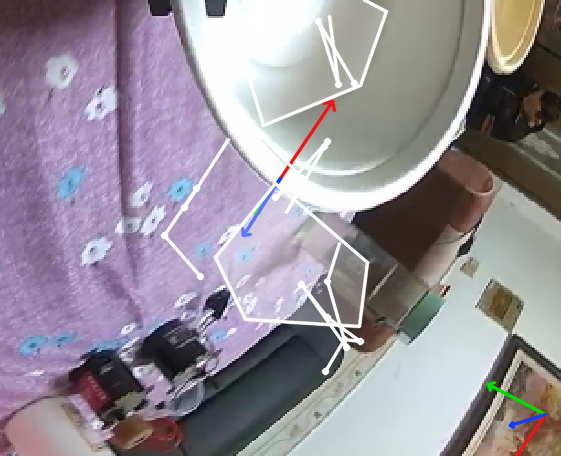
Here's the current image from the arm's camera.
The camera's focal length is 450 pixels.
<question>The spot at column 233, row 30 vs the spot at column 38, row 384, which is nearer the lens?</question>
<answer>the spot at column 233, row 30</answer>
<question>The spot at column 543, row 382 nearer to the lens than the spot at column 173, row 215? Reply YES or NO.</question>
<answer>NO</answer>
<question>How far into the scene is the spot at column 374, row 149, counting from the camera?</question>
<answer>16.8 centimetres</answer>
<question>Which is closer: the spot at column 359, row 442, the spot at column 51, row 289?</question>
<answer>the spot at column 51, row 289</answer>
